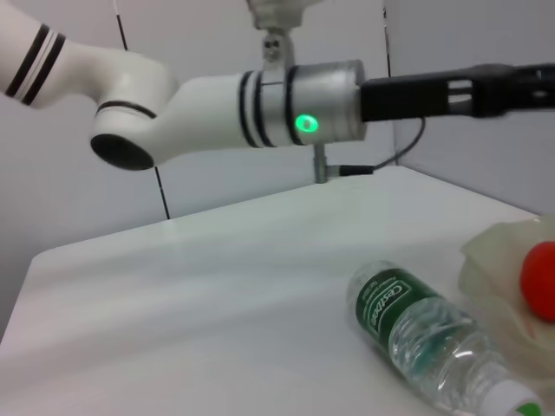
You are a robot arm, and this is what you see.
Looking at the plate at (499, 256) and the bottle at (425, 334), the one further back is the plate.
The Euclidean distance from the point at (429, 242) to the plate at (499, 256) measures 14.9 cm.
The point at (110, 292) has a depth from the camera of 59.3 cm.
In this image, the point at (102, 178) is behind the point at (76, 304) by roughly 18.8 cm.
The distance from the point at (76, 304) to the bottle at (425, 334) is 39.4 cm.
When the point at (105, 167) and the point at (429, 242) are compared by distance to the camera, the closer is the point at (429, 242).
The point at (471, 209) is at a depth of 66.7 cm.
